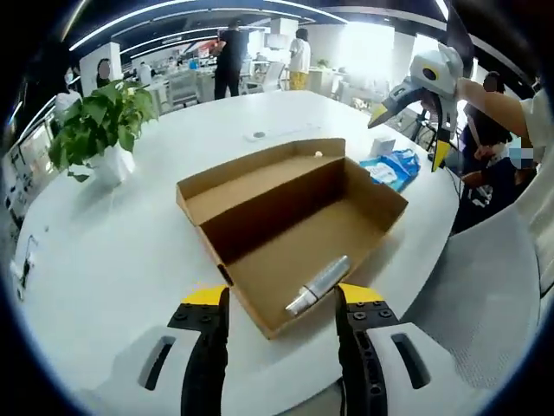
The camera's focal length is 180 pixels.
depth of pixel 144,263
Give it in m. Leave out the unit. 0.243
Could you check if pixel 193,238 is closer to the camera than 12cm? no
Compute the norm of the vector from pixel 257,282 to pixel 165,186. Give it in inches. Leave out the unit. 12.6
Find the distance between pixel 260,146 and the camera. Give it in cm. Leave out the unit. 50.6
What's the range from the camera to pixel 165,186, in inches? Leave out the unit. 14.8
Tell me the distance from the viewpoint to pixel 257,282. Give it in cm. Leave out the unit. 24.7
